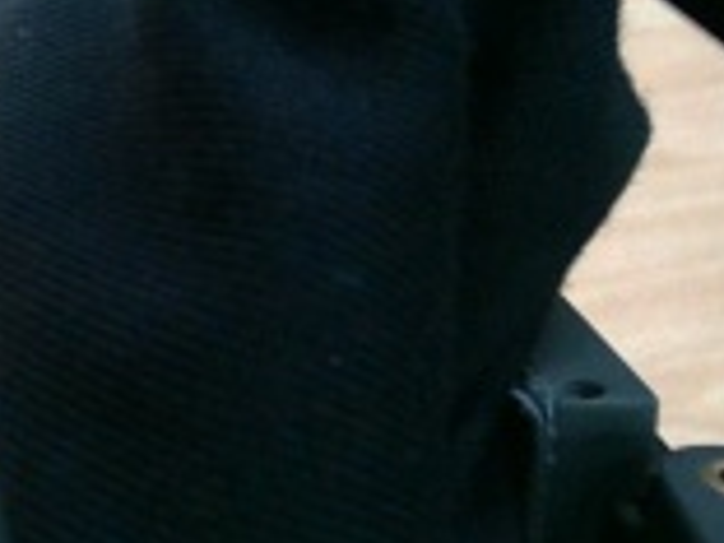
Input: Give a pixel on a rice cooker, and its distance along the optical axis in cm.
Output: No rice cooker in view, so I can't say.
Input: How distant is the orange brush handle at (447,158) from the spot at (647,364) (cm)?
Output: I'd need a view that shows the orange brush handle, and this one doesn't.
